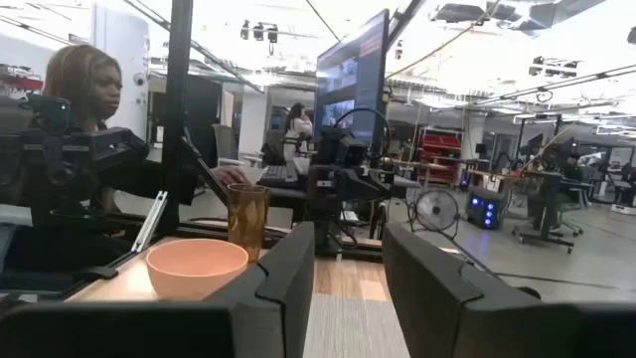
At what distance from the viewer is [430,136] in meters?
4.77

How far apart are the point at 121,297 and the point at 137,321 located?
52.1 cm

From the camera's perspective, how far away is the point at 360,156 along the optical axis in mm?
641

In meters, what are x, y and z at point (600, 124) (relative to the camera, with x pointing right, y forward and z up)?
(4.024, 4.528, 0.791)

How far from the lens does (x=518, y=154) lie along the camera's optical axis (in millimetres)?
4672

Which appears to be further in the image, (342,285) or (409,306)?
(342,285)

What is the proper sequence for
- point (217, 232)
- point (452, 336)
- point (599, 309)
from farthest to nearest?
point (217, 232)
point (452, 336)
point (599, 309)

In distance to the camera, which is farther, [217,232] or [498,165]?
[498,165]

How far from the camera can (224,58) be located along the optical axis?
14.655 ft

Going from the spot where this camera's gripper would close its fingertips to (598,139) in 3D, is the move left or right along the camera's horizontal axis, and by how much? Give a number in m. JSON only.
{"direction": "right", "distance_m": 4.008}

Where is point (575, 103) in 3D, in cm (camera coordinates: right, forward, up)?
(366.0, 451.4, 108.4)

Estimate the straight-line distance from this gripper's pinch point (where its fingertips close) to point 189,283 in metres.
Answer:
0.36

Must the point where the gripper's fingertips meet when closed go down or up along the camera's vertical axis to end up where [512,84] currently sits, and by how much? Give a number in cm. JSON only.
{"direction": "up", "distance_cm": 137.0}

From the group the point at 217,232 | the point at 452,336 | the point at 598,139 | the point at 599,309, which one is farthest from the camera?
the point at 598,139

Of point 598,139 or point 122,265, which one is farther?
point 598,139

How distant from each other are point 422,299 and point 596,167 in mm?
6053

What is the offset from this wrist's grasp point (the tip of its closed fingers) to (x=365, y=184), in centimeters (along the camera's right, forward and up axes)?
(7.4, 46.4, 1.1)

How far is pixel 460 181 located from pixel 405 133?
3.513 ft

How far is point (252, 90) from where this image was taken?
4723 mm

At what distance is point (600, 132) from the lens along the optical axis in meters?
4.55

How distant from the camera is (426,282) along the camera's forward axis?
0.07 meters

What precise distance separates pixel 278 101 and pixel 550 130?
3953 mm

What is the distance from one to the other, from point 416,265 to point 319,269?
0.59 metres

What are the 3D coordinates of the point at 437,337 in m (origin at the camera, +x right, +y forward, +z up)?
(0.026, 0.068, -0.033)

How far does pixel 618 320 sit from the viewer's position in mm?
35

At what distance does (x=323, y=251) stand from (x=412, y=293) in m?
0.65

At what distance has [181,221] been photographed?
758 millimetres
